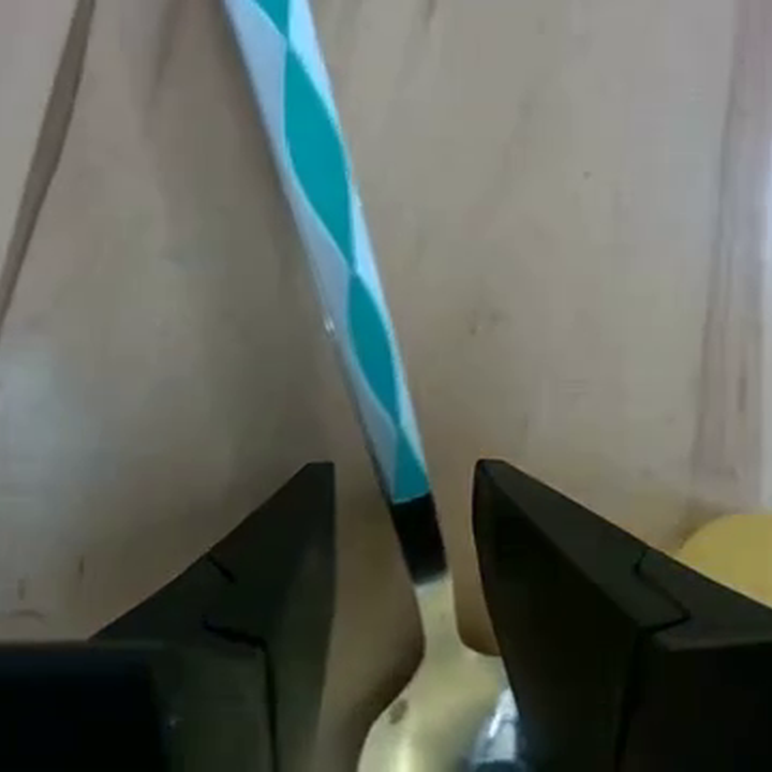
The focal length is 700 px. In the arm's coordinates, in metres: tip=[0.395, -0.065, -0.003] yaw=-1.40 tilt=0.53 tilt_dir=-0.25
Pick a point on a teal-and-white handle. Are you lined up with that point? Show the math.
Teal-and-white handle: pixel (281, 54)
Going straight down, the gripper lands at: (420, 502)
Error right in the picture ≈ -0.024 m
Error up in the picture ≈ 0.065 m
Picture right, in the arm's axes = (cos(yaw), sin(yaw)) = (cos(-1.40), sin(-1.40)) = (0.170, -0.985)
Picture up, in the arm's axes = (-sin(yaw), cos(yaw)) = (0.985, 0.170)
Move = error right · picture right + error up · picture up = -0.024 · (0.170, -0.985) + 0.065 · (0.985, 0.170) = (0.060, 0.035) m
Goal = tip + move = (0.395, -0.065) + (0.060, 0.035) = (0.455, -0.030) m
Distance to move = √(0.060² + 0.035²) = 0.069 m
Lined up (within 0.02 m)? 0.069 ≥ 0.02, so no
